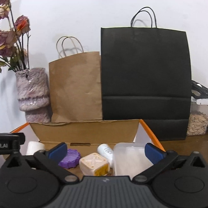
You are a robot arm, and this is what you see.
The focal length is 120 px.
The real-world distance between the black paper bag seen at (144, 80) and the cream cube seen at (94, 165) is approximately 233 millimeters.
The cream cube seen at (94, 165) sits 186 millimeters from the camera.
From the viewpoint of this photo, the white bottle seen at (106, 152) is 226 millimeters away.
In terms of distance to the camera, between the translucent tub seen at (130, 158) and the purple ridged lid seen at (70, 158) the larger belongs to the purple ridged lid.
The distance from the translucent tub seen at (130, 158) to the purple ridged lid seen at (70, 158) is 131 millimeters.
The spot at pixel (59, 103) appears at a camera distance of 406 millimeters.
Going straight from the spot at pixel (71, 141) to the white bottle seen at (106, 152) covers 132 millimeters.
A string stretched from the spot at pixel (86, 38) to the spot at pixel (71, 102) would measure 246 millimeters.
